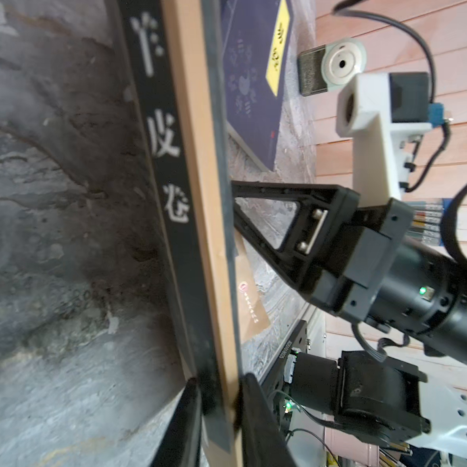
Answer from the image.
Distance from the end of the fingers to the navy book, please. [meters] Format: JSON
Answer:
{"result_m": 0.265}
